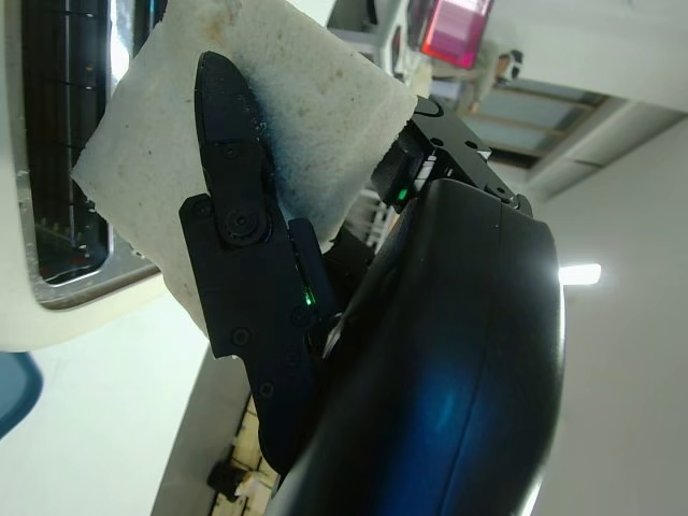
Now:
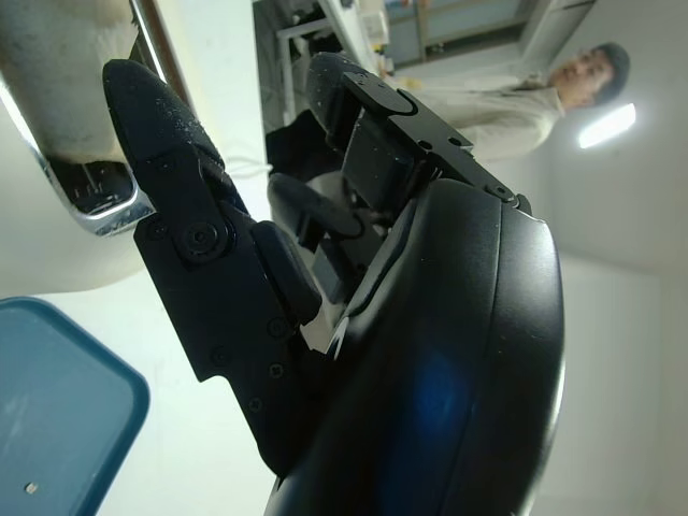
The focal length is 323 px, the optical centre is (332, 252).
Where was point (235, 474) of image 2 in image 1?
[92, 490]
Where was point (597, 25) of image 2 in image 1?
[597, 187]
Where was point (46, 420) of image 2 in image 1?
out of view
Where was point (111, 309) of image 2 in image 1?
hidden
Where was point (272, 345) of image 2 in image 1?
on the gripper
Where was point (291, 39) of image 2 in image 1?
hidden
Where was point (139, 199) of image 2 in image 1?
[107, 267]
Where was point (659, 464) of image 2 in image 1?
out of view
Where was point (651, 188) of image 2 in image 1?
[591, 345]
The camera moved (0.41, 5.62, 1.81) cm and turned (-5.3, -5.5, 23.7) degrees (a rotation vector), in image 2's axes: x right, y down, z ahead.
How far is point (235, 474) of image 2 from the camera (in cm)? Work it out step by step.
Same point in image 1: (92, 490)
Lens distortion: too large to triangulate
Depth: about 44.9 cm
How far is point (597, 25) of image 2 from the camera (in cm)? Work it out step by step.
Same point in image 1: (597, 187)
Lens distortion: too large to triangulate
Depth: about 312.7 cm
